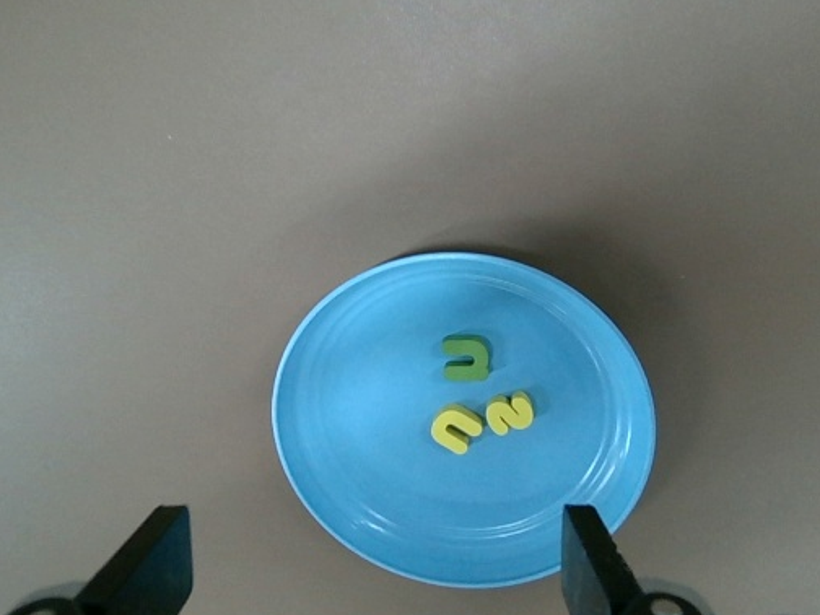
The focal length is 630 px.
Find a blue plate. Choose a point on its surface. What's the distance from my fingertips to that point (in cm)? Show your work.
Where the fingertips would meet: at (378, 519), depth ~ 16.4 cm
Blue plate: at (436, 516), depth ~ 36.2 cm
Forward = object depth - fingertip depth = 36.2 - 16.4 = 19.8 cm
Right of the fingertips ~ 2.1 cm
Down from the fingertips ~ 7.4 cm
Distance = sqrt(forward**2 + right**2 + down**2) = sqrt(19.8**2 + 2.1**2 + 7.4**2) = 21.2 cm
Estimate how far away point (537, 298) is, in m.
0.31
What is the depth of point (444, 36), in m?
0.29
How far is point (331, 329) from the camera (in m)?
0.33
